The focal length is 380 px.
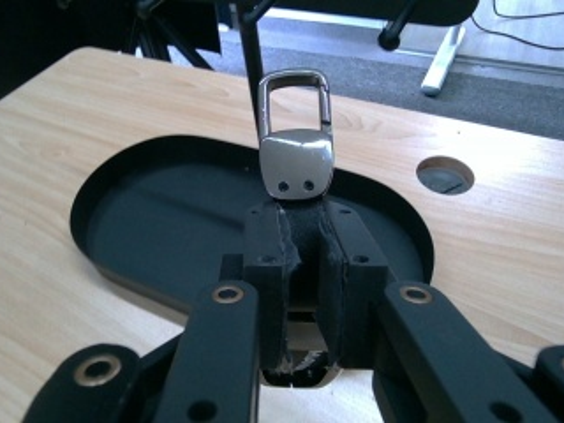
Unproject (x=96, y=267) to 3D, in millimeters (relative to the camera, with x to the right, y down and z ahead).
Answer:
(-144, 43, 290)

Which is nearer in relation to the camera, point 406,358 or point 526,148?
point 406,358

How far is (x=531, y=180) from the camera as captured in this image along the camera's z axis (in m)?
0.344

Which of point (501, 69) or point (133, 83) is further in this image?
point (501, 69)

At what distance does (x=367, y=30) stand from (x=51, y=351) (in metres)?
1.901

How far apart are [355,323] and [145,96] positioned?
461mm

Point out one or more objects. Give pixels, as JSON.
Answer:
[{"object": "key fob", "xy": [295, 133]}]

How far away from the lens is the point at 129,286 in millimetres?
287

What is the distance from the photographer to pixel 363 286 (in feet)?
0.251

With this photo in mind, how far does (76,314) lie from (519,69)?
178.4 centimetres

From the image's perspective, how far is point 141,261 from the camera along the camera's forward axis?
31.1 cm

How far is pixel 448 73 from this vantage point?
5.119 feet

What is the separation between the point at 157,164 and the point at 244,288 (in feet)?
1.083

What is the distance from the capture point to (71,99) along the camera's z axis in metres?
0.474

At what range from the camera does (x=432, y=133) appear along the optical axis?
0.392 metres

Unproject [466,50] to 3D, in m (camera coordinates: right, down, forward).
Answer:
(0.778, -0.683, 1.647)

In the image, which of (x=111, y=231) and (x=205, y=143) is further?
(x=205, y=143)

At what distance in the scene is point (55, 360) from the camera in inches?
10.40
